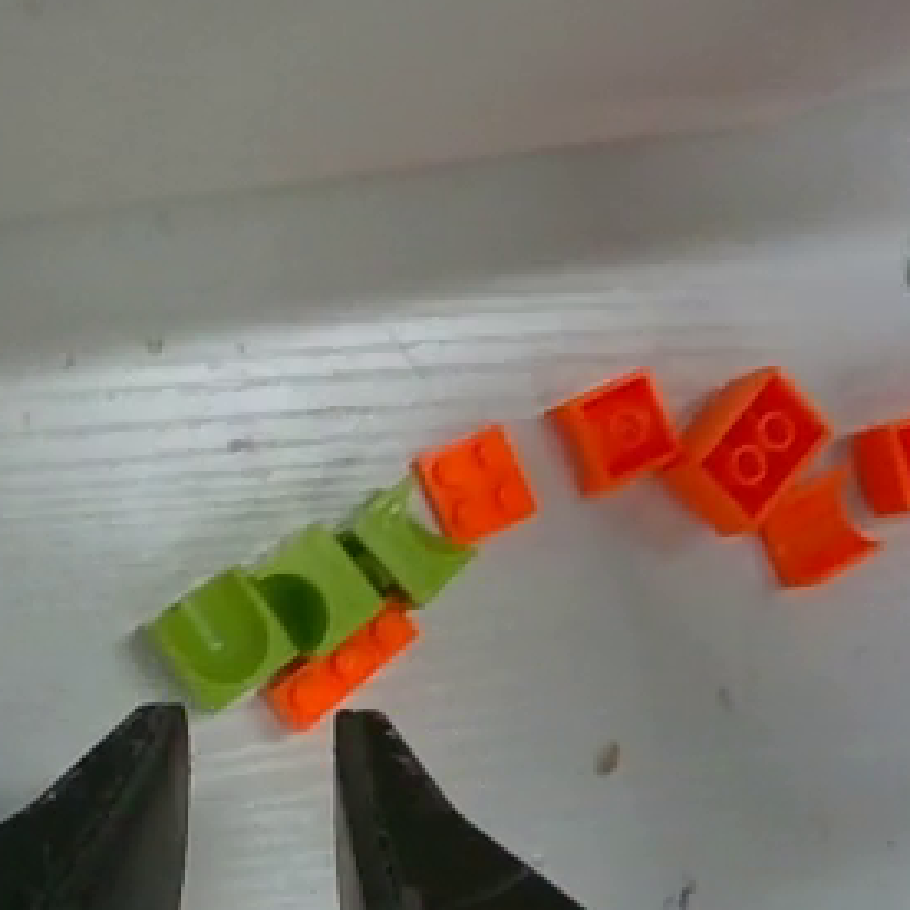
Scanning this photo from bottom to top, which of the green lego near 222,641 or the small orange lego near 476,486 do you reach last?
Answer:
the small orange lego
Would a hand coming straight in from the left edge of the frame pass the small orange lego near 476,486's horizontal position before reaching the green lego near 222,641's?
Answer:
no
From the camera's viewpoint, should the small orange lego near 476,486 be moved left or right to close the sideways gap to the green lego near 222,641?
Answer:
left
